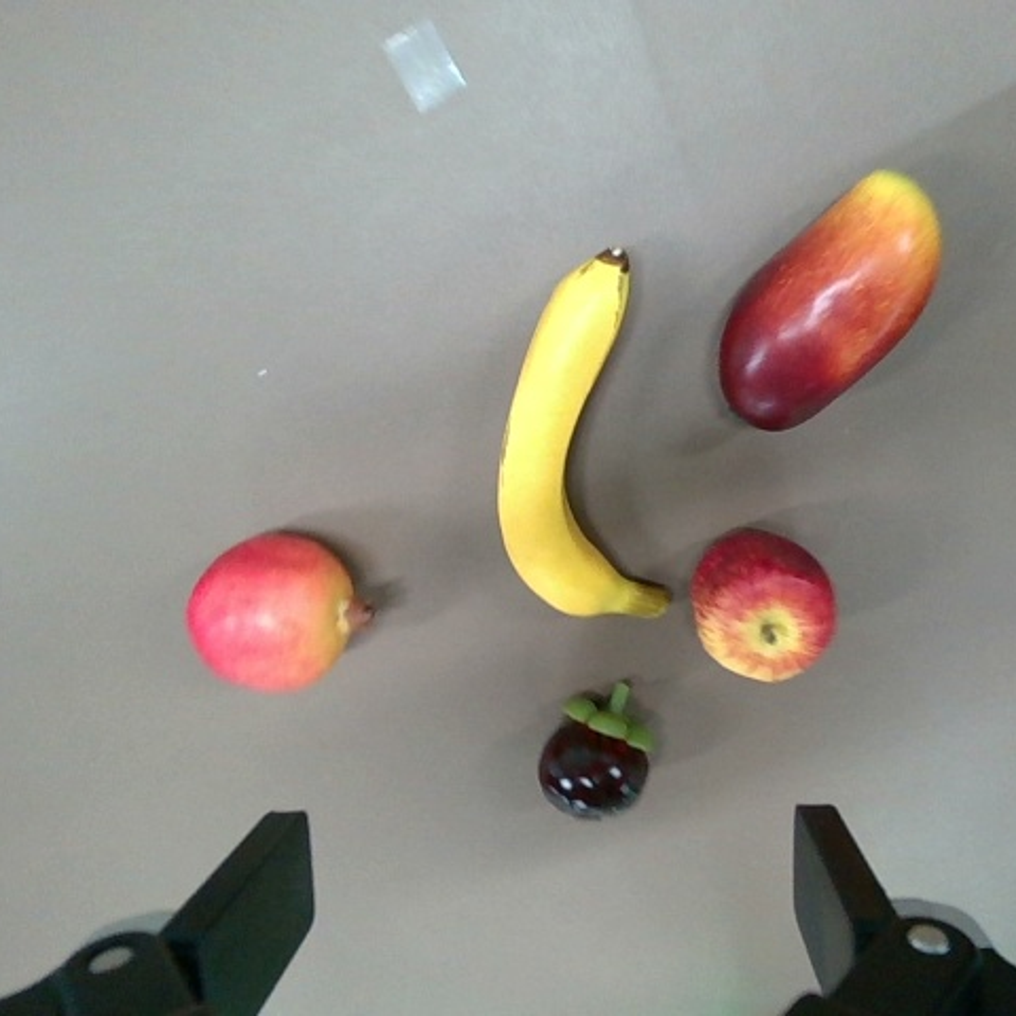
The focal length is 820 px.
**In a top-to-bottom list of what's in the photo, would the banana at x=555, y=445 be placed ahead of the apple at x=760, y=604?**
yes

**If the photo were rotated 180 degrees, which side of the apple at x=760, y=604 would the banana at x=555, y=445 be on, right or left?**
right

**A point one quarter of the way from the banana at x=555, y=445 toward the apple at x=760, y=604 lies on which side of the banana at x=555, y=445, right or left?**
right

